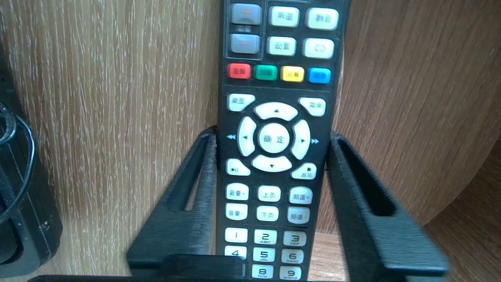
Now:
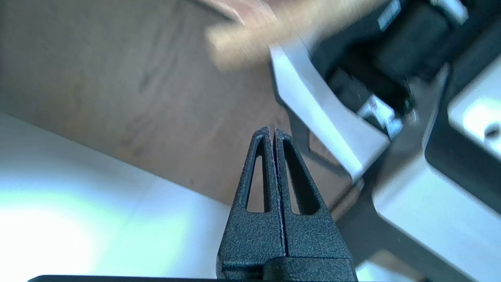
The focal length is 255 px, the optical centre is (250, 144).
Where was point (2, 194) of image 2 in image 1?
out of view
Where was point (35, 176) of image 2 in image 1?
out of view
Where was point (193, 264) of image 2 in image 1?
out of view
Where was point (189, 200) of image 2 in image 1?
out of view
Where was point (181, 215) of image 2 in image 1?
out of view
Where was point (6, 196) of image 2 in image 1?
out of view
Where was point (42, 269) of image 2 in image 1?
out of view
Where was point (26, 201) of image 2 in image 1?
out of view
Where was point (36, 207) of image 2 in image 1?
out of view
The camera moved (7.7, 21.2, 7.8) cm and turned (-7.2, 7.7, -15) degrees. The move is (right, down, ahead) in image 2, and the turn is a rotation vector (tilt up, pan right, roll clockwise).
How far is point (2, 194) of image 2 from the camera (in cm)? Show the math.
Same point in image 1: out of view, so can't triangulate
Depth by eye ≈ 58.9 cm
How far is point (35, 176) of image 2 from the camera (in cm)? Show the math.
Same point in image 1: out of view, so can't triangulate
Depth by eye ≈ 66.8 cm
